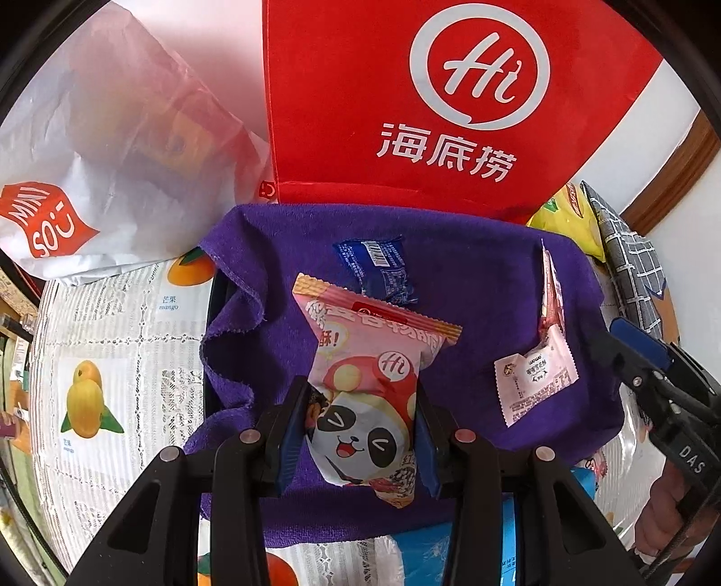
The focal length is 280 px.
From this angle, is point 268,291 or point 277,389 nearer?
point 277,389

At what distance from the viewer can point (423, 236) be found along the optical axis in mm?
211

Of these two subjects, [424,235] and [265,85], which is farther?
[424,235]

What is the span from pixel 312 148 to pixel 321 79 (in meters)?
0.049

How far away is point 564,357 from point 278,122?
0.861 feet

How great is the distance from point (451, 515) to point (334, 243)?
19.8 cm

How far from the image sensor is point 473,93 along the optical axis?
0.106 m

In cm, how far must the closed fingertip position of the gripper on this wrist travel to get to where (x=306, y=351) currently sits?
5.8

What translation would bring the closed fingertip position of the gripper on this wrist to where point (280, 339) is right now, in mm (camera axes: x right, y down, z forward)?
(-49, -18, 47)

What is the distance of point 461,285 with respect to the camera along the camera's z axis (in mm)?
214

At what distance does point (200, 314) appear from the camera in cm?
17.8

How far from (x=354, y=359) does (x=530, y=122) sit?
0.576 ft

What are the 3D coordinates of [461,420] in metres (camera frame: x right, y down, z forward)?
(0.074, 0.075, 0.174)

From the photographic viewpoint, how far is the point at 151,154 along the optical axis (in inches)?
4.01

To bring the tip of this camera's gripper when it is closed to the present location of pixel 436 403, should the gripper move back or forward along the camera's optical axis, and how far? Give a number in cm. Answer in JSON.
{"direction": "forward", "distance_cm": 4.7}

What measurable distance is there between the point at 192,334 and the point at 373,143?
6.91 inches

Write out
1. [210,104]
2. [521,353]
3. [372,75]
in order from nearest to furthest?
[372,75] < [210,104] < [521,353]

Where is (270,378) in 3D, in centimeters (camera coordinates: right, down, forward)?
(-5.3, 4.1, 16.5)

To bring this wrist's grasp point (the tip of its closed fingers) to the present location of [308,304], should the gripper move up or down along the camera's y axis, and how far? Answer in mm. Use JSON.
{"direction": "up", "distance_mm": 38}

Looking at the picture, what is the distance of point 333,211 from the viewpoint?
0.185 metres

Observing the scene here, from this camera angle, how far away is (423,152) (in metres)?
0.152

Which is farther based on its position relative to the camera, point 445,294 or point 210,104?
point 445,294

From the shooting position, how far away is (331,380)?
0.091 metres

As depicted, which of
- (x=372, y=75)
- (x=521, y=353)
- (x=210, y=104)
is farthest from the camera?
(x=521, y=353)

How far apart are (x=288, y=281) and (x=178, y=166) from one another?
112 mm

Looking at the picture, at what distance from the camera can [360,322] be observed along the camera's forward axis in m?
0.102

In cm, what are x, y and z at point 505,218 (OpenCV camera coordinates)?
(13.1, -8.2, 20.7)
